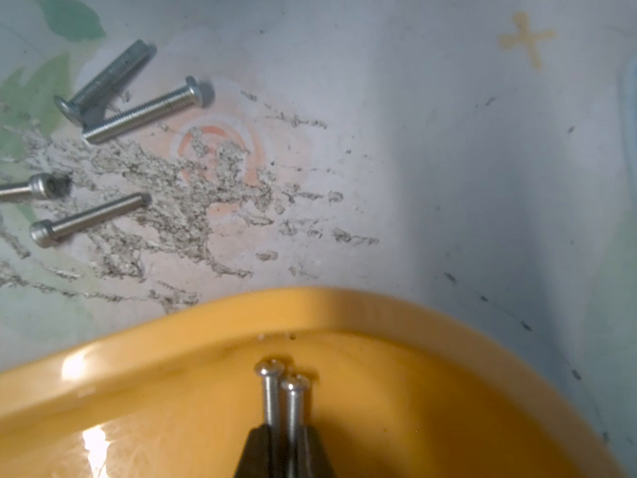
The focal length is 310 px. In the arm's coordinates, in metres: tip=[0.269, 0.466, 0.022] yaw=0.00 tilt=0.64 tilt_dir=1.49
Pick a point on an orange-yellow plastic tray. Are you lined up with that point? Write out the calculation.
Orange-yellow plastic tray: at (98, 438)
Spot straight below the gripper: (278, 440)
Offset right in the picture ≈ -0.057 m
Offset up in the picture ≈ -0.001 m
Picture right, in the arm's axes = (cos(yaw), sin(yaw)) = (cos(0.00), sin(0.00)) = (1.000, 0.000)
Picture up, in the arm's axes = (-sin(yaw), cos(yaw)) = (0.000, 1.000)
Move = offset right × picture right + offset up × picture up = -0.057 × (1.000, 0.000) + (-0.001) × (0.000, 1.000) = (-0.057, -0.001) m
New position = tip + move = (0.269, 0.466) + (-0.057, -0.001) = (0.212, 0.465) m
Length of the move = √((-0.057)² + (-0.001)²) = 0.057 m
Lined up (within 0.02 m)? 0.057 ≥ 0.02, so no
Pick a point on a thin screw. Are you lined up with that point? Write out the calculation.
Thin screw: at (45, 231)
Spot straight below the gripper: (278, 440)
Offset right in the picture ≈ -0.077 m
Offset up in the picture ≈ 0.059 m
Picture right, in the arm's axes = (cos(yaw), sin(yaw)) = (cos(0.00), sin(0.00)) = (1.000, 0.000)
Picture up, in the arm's axes = (-sin(yaw), cos(yaw)) = (0.000, 1.000)
Move = offset right × picture right + offset up × picture up = -0.077 × (1.000, 0.000) + 0.059 × (0.000, 1.000) = (-0.077, 0.059) m
New position = tip + move = (0.269, 0.466) + (-0.077, 0.059) = (0.192, 0.525) m
Length of the move = √((-0.077)² + 0.059²) = 0.097 m
Lined up (within 0.02 m)? 0.097 ≥ 0.02, so no
